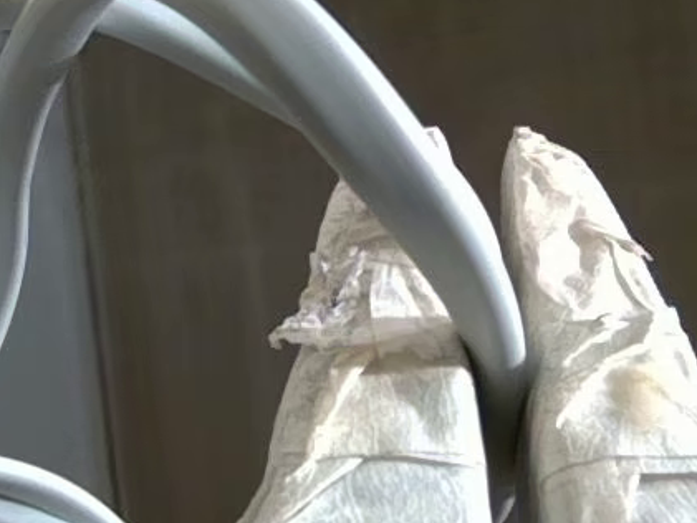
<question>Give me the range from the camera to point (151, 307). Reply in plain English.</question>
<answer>1.27 metres from the camera.</answer>
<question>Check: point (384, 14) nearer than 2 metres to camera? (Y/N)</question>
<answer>Y</answer>
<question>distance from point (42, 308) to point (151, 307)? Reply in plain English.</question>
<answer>They're about 0.13 metres apart.</answer>
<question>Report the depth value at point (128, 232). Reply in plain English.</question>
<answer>1.28 metres from the camera.</answer>
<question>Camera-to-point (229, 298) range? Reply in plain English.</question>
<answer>Its depth is about 1.26 metres.</answer>
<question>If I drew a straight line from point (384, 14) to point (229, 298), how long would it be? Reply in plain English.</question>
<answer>0.38 metres or so.</answer>
